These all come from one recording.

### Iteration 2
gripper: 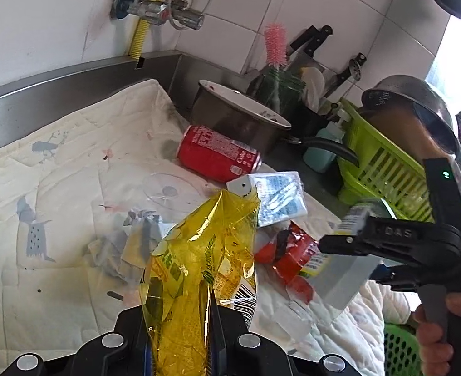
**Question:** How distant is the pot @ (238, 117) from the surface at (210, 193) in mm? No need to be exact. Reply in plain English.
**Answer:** The segment joining the surface at (210, 193) and the pot @ (238, 117) has a length of 135 mm.

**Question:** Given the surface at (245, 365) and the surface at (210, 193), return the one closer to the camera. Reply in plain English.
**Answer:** Between the surface at (245, 365) and the surface at (210, 193), the one closer to the camera is the surface at (245, 365).

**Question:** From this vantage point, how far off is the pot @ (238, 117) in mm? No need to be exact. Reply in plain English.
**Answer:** From where the picture was taken, the pot @ (238, 117) is about 435 mm away.


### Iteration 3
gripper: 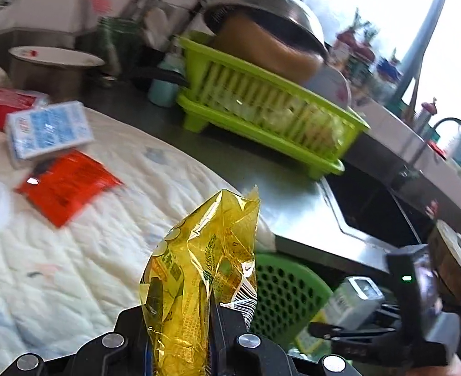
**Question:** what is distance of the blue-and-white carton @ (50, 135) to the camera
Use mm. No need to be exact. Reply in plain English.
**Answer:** The estimated depth of the blue-and-white carton @ (50, 135) from the camera is 289 mm.

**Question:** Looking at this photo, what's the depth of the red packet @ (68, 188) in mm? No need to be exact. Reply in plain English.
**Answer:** The red packet @ (68, 188) lies at roughly 262 mm from the camera.

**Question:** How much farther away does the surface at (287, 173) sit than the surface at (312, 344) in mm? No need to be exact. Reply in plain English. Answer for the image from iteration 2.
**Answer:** Taking the surface at (312, 344) as the reference, the surface at (287, 173) is farther away by 123 mm.

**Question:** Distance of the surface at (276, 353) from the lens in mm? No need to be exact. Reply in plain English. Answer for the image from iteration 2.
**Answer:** The estimated depth of the surface at (276, 353) from the camera is 67 mm.

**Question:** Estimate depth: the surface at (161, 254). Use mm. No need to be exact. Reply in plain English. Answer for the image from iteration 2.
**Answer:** The camera is separated from the surface at (161, 254) by 98 mm.

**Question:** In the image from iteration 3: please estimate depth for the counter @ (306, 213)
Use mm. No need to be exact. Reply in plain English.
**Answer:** The picture puts the counter @ (306, 213) at a depth of 504 mm.

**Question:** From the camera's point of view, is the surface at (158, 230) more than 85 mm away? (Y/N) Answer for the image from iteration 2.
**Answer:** Y

